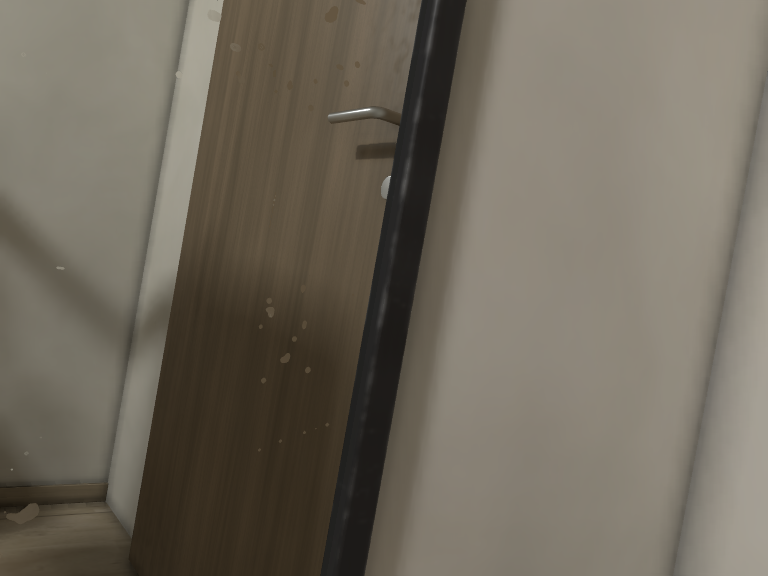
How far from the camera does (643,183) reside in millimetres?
542

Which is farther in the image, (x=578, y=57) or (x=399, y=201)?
(x=578, y=57)

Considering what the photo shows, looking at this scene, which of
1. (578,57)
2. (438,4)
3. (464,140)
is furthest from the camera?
(578,57)

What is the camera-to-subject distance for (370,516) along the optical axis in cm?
38.3

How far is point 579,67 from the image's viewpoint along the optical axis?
48.1cm

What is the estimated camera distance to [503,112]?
1.455 ft

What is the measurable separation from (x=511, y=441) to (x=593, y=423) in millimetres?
93

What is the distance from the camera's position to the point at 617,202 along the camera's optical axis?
0.525 m

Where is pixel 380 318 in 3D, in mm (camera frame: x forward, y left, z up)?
(372, 2, -17)

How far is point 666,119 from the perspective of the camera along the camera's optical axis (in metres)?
0.549

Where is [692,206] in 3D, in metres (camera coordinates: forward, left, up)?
(0.587, -0.265, 0.070)

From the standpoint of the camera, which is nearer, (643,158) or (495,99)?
(495,99)

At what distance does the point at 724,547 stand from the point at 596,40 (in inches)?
17.80

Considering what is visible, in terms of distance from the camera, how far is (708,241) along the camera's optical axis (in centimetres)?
60.9

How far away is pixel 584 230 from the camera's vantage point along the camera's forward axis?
50.6 centimetres

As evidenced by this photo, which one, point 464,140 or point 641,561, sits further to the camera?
point 641,561

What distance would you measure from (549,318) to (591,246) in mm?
67

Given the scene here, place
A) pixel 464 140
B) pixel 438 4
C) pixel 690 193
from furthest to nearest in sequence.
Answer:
pixel 690 193 → pixel 464 140 → pixel 438 4

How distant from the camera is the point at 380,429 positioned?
37.9 cm

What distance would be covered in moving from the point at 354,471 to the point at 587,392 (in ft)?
0.776

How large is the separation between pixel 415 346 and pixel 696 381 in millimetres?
338

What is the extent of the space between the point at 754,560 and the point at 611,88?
419 millimetres

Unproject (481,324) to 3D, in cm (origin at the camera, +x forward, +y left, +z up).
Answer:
(45.5, -6.5, -2.4)
